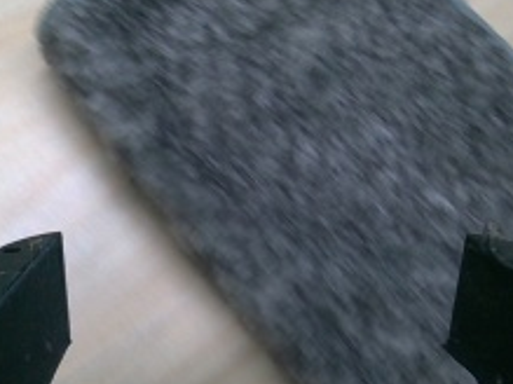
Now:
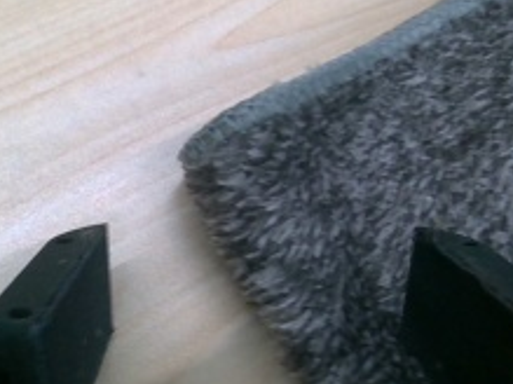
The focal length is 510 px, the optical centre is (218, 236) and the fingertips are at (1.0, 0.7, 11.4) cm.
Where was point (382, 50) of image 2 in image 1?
out of view
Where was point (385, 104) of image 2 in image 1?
[196, 2]
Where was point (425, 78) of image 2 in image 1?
out of view
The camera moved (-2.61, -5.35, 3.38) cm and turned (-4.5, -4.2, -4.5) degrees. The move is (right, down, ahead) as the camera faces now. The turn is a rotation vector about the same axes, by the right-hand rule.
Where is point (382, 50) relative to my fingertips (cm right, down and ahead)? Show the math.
Same point in image 1: out of view, so can't triangulate
Estimated depth ≈ 12.4 cm
Right of the camera = (x − centre x) × depth ÷ focal length = (382 − 218) × 12.4 ÷ 510 = 4.0 cm
Down from the camera = (y − centre y) × depth ÷ focal length = (50 − 236) × 12.4 ÷ 510 = -4.5 cm
Offset = (right, down, depth) − fingertips = (4.0, -4.5, 12.4) − (1.0, 0.7, 11.4) = (3.0, -5.2, 1.0) cm
Would the fingertips close on that exact spot? no
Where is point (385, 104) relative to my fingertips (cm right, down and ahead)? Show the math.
Same point in image 1: (196, 2)
Lens distortion: small
Corrected for the turn = (196, 2) rotated by (4.5, 4.2, 4.5) degrees = (254, -48)
Parallax in y = -48 − 104 = -152 px
Pixels from centre = -48 − 236 = -284 px
Depth = (focal length × move down − pixels from centre × move ahead) ÷ parallax = (510 × (-5.35) − (-284) × 3.38) ÷ (-152) = (-2728.5 − (-959.92)) ÷ (-152) = -1768.58 ÷ (-152) = 11.6 cm
Right of the camera = (x − centre x) × depth ÷ focal length = (385 − 218) × 11.6 ÷ 510 = 3.8 cm
Down from the camera = (y − centre y) × depth ÷ focal length = (104 − 236) × 11.6 ÷ 510 = -3.0 cm
Offset = (right, down, depth) − fingertips = (3.8, -3.0, 11.6) − (1.0, 0.7, 11.4) = (2.8, -3.7, 0.2) cm
Would the fingertips close on that exact spot? no
